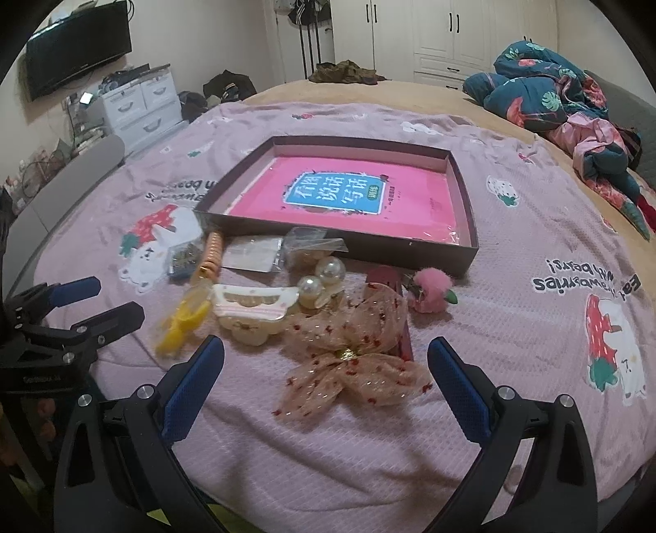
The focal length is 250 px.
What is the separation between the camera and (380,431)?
0.134 meters

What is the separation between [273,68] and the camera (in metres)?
2.560

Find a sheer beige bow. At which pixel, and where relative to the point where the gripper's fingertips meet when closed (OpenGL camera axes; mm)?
(353,361), offset (16, -21, -19)

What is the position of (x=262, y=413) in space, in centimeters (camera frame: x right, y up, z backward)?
(-4.3, -9.8, -14.7)

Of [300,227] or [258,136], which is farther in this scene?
[258,136]

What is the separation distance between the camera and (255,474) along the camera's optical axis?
0.405 ft

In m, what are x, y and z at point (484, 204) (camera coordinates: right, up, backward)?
(0.216, 0.088, -0.287)

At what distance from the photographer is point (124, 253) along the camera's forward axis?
267mm

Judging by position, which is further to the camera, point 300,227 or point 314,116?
point 314,116

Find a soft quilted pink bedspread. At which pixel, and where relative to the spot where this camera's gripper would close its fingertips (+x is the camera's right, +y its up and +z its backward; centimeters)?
(533, 230), offset (27.5, 8.8, -11.8)

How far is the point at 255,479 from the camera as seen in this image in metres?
0.122

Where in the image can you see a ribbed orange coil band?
(213, 254)

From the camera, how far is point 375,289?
6.51 inches

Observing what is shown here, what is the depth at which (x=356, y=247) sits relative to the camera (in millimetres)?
229

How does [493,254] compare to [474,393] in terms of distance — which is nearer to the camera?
[474,393]

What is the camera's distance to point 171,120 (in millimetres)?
1183

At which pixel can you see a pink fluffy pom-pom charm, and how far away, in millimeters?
[431,289], 179 millimeters

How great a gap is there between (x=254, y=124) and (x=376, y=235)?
0.516 m

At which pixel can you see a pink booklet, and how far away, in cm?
(349, 197), 31.3 cm

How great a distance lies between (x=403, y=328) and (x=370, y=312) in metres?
0.025

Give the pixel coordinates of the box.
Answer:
[468, 242]

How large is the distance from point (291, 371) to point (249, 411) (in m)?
0.043

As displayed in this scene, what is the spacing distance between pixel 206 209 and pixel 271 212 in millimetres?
84
